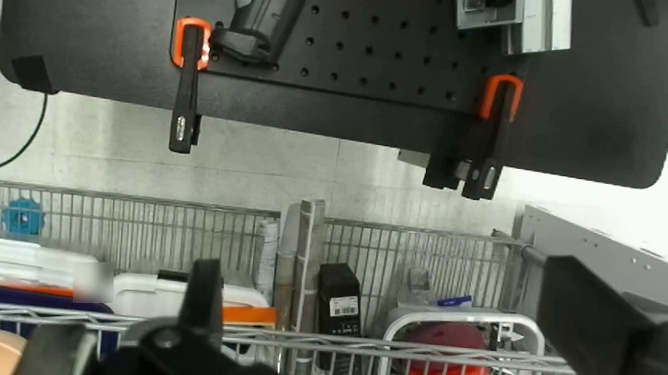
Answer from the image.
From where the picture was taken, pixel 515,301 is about 1.29 m away.
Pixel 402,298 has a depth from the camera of 1.22 m.
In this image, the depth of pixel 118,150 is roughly 1.22 m.
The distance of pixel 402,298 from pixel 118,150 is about 0.67 m.
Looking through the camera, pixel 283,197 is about 1.29 m away.
